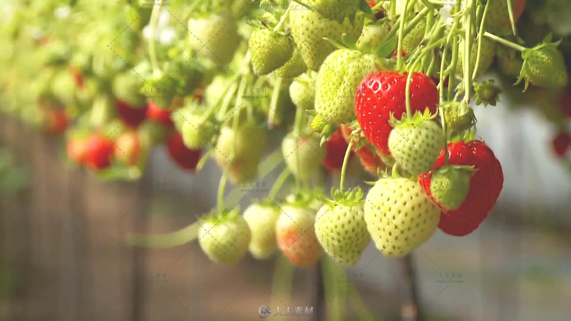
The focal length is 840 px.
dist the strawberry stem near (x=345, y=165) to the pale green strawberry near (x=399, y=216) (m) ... 0.042
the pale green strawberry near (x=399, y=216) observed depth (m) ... 0.347
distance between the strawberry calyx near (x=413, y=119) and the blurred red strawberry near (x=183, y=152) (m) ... 0.386
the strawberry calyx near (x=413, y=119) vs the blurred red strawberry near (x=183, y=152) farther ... blurred red strawberry
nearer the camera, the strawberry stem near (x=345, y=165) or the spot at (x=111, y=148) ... strawberry stem near (x=345, y=165)
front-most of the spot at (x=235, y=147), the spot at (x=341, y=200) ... spot at (x=341, y=200)
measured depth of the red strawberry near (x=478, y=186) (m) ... 0.363
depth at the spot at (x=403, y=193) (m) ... 0.346
